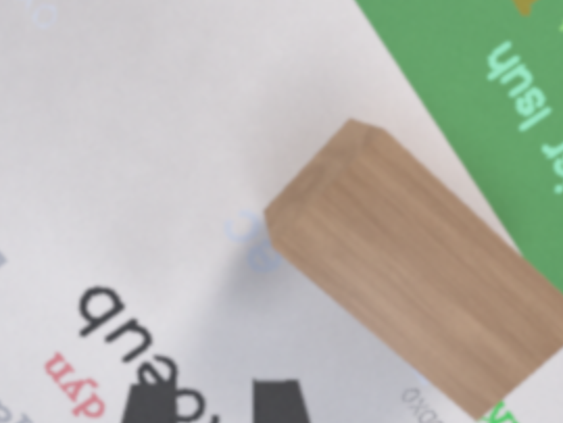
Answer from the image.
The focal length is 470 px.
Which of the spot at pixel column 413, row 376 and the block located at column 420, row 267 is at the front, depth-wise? The block located at column 420, row 267
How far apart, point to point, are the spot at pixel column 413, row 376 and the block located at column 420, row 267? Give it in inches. About 2in
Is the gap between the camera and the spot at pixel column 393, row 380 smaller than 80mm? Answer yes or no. No
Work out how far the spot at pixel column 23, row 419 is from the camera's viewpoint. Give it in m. About 0.14m
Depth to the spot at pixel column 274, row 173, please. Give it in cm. About 12cm
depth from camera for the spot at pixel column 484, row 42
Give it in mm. About 120mm
